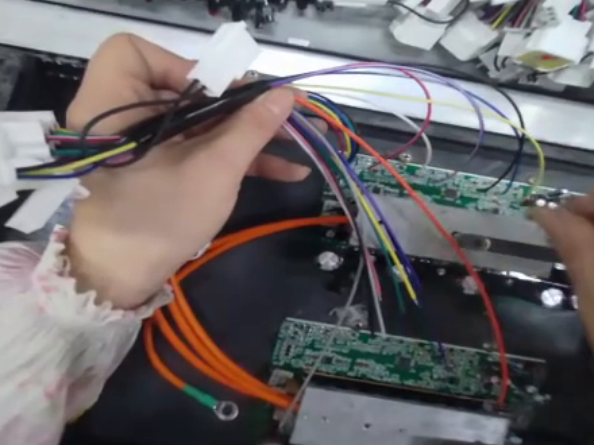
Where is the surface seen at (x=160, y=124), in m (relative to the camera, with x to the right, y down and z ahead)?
(-0.044, -0.042, 0.130)

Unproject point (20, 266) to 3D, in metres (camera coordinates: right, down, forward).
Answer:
(-0.101, 0.021, 0.150)

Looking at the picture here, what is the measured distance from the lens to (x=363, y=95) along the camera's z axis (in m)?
0.253

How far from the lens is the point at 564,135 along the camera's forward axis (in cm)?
26.5

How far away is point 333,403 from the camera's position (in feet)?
0.745

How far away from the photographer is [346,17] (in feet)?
0.921

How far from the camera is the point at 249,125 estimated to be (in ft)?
0.513

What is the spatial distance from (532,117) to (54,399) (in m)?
0.305

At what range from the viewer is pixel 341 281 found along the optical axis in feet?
0.834

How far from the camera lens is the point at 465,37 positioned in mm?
261

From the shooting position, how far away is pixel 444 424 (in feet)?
0.765

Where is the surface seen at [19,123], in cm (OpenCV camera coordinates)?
(-7.7, -3.6, 11.0)

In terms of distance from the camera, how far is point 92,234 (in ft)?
0.457
